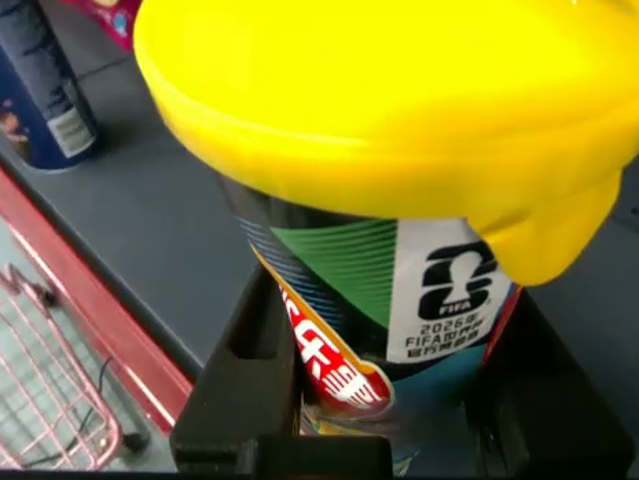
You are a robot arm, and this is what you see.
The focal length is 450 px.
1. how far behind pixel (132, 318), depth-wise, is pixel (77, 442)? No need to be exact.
~85 cm
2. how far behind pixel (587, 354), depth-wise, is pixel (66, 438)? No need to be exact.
~89 cm
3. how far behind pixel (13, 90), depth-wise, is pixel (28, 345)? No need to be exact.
~97 cm
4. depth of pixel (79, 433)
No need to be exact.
~116 cm
